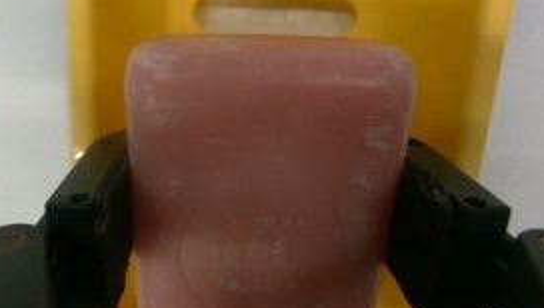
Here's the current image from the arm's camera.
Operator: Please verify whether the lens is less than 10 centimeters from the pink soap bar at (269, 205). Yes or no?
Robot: Yes.
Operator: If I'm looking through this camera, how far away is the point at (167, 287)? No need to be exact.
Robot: 8 centimeters.
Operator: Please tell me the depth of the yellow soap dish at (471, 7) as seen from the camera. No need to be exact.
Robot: 10 centimeters.
